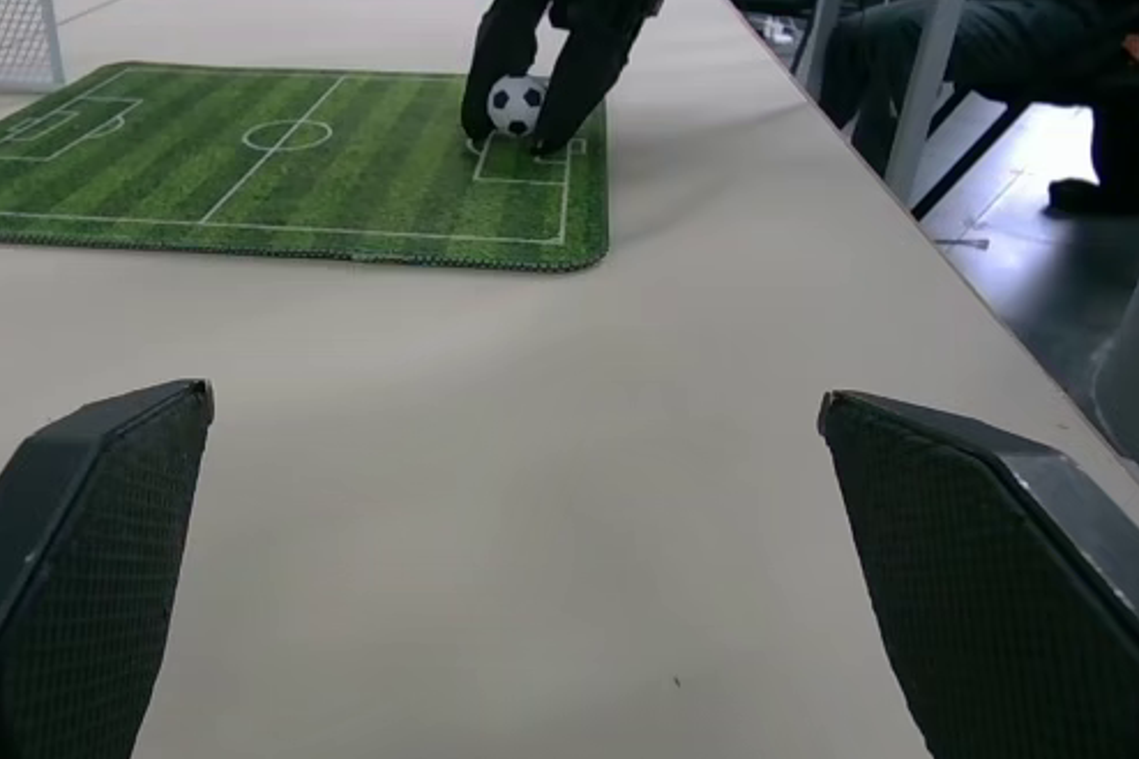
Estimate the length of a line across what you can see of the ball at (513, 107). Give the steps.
Actual size ≈ 2.1 cm
Opposite edges: (504, 135), (523, 78)
Size in the image = √((523 - 504)² + (135 - 78)²) = 60 px
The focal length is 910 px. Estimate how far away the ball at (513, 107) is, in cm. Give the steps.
Depth = focal length · actual size / size in the image = 910 · 2.1 / 60 = 31.9 cm
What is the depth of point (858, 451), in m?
0.094
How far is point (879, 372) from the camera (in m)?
0.210
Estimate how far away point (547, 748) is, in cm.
12.3
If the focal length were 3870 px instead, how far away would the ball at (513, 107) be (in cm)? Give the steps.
Depth = focal length · actual size / size in the image = 3870 · 2.1 / 60 = 135.4 cm
